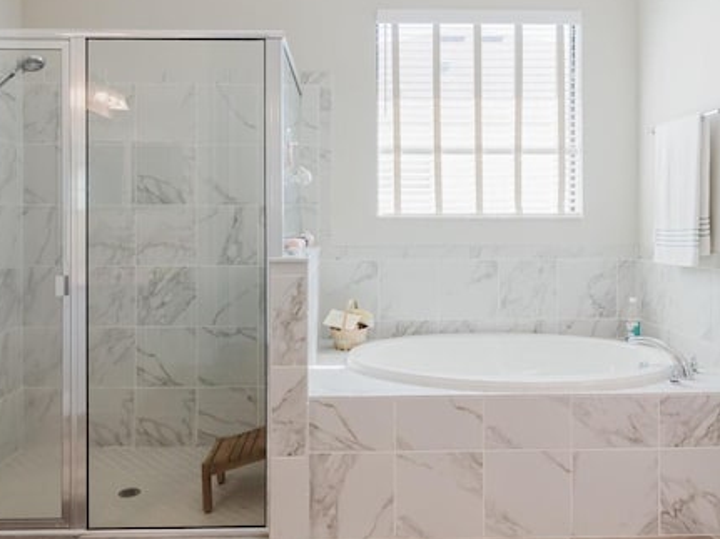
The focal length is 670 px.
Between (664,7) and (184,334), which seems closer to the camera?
(184,334)

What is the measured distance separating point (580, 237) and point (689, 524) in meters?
1.55

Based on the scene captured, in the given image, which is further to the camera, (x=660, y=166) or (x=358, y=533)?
(x=660, y=166)

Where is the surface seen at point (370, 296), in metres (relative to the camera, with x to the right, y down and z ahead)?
(0.05, 0.14, 3.52)

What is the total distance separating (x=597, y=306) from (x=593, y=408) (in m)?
1.28

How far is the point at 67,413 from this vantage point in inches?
96.3

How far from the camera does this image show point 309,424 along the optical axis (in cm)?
239

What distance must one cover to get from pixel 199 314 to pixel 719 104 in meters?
2.28

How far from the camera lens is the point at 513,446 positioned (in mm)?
2416

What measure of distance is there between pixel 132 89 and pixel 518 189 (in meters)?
2.06

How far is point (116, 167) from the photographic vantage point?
240cm

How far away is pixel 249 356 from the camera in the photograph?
2.49 meters

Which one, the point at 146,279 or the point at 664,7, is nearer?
the point at 146,279

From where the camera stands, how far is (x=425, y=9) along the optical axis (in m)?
3.46

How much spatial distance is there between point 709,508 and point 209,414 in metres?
1.84

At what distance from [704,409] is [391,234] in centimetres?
166

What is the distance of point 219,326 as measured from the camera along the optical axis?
2499 mm

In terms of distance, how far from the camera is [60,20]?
11.2 feet

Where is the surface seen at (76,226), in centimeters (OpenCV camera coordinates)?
(-102, -16, 240)

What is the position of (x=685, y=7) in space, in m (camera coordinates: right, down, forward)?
(1.49, -1.20, 3.04)

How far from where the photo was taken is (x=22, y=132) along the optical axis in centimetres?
240
